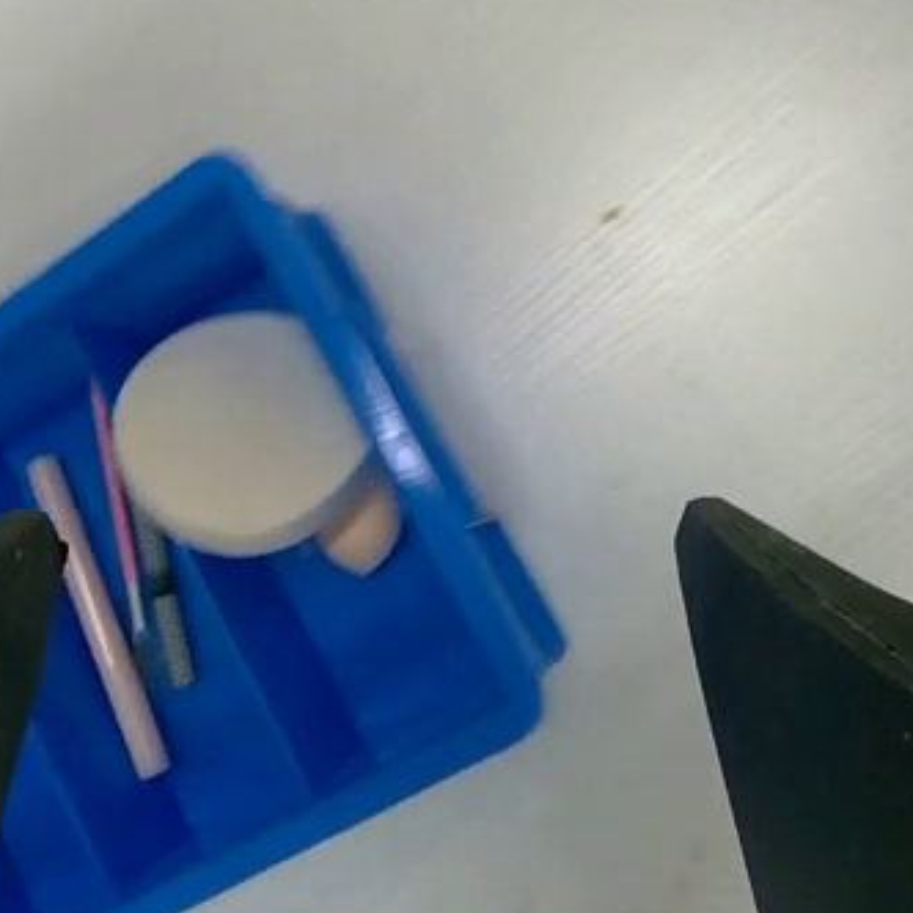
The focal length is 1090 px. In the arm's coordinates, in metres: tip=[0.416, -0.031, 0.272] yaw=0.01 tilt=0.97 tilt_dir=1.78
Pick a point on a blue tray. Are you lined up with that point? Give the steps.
Blue tray: pixel (347, 691)
Where the gripper would land if it went straight down: (594, 482)
Gap right in the picture ≈ -0.092 m
Gap up in the picture ≈ -0.076 m
Picture right, in the arm's axes = (cos(yaw), sin(yaw)) = (cos(0.01), sin(0.01)) = (1.000, 0.010)
Picture up, in the arm's axes = (-sin(yaw), cos(yaw)) = (-0.010, 1.000)
Move = gap right × picture right + gap up × picture up = -0.092 × (1.000, 0.010) + (-0.076) × (-0.010, 1.000) = (-0.091, -0.077) m
Goal = tip + move = (0.416, -0.031) + (-0.091, -0.077) = (0.325, -0.108) m
Length of the move = √((-0.091)² + (-0.077)²) = 0.119 m
Lined up (within 0.02 m)? 0.119 ≥ 0.02, so no
